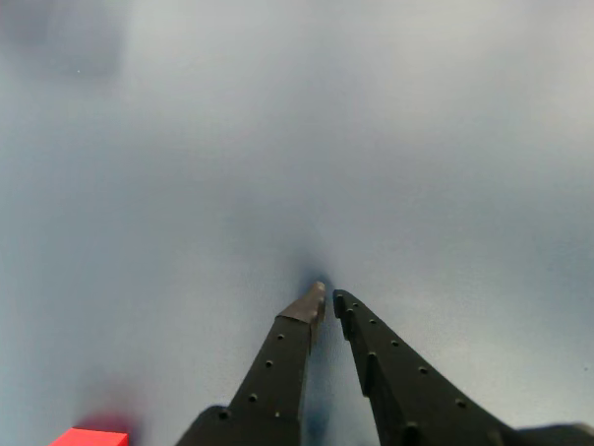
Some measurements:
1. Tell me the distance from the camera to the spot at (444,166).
14.4cm.
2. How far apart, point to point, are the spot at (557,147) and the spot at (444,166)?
7.2cm.
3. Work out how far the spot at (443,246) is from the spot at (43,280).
22.7cm.
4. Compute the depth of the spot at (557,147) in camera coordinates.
14.7cm.
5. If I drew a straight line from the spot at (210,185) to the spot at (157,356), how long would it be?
9.7cm.
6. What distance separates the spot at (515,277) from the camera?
13.9cm.
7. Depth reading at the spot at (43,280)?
13.2cm.
